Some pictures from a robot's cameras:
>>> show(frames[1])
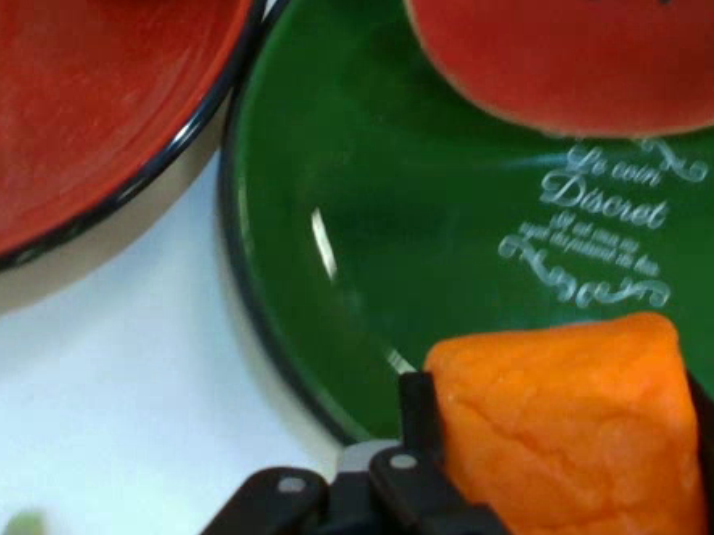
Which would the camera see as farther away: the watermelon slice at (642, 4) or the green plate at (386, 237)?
The green plate.
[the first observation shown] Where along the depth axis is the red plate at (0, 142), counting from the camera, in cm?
31.8 centimeters.
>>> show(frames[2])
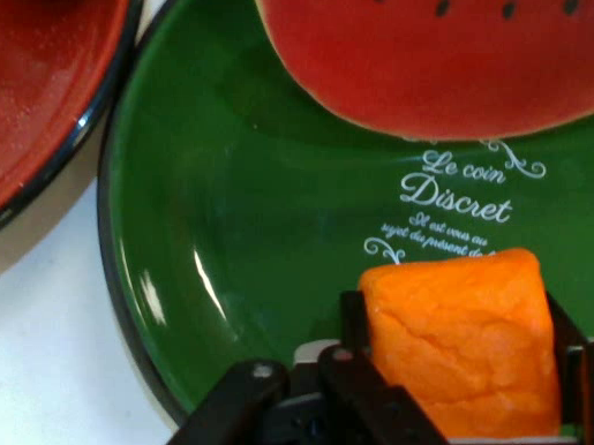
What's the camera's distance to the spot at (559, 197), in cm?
23.9 centimeters.
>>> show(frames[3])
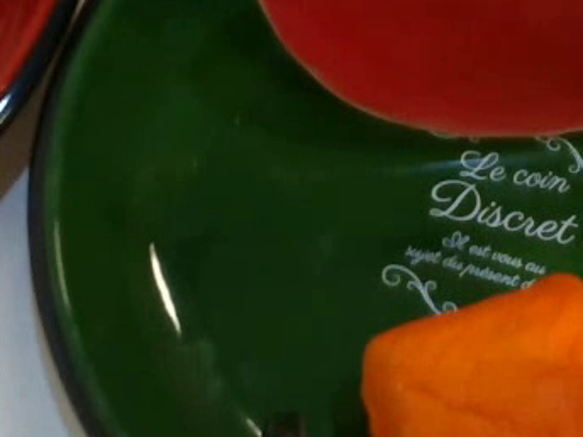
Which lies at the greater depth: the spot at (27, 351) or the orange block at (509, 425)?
The spot at (27, 351).
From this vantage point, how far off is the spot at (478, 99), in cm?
25.9 centimeters.
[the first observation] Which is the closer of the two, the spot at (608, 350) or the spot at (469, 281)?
The spot at (608, 350).
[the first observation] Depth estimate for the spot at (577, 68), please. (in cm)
27.6 centimeters.
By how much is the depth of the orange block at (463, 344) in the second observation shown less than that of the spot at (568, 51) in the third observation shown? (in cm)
9.2 centimeters.
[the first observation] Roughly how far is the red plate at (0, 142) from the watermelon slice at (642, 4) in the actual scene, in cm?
20.2 centimeters.
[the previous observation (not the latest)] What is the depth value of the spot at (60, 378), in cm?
23.5 centimeters.
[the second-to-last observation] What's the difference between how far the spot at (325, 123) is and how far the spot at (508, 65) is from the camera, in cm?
3.5 centimeters.
